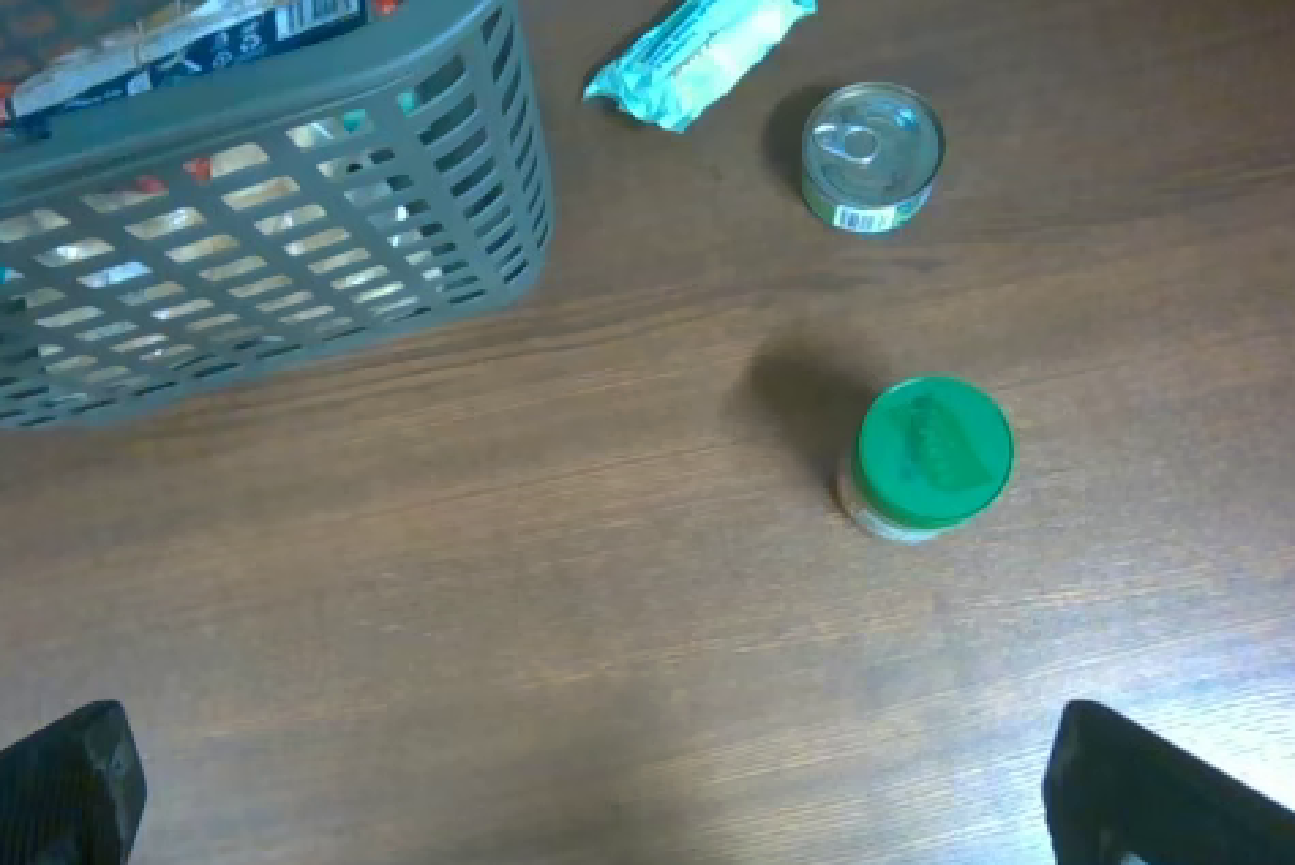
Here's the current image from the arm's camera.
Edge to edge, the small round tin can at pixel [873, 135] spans 73 millimeters.
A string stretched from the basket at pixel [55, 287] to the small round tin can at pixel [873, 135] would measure 396 millimeters.
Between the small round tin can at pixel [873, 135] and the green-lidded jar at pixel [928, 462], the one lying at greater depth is the small round tin can.
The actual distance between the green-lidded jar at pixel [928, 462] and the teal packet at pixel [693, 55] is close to 266 millimeters.
